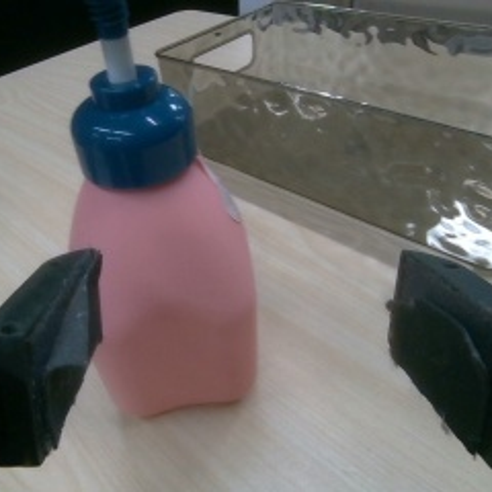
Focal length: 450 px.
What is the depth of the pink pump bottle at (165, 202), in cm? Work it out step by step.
True span ≈ 5.2 cm
Endpoints: (73, 222), (224, 190)
Span in the image = √((224 − 73)² + (222 − 190)²) = 154 px
Distance = focal length × true span / span in the image = 450 × 5.2 / 154 = 15.2 cm
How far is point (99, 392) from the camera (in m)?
0.211
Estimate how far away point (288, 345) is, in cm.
22.2
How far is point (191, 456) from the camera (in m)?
0.186
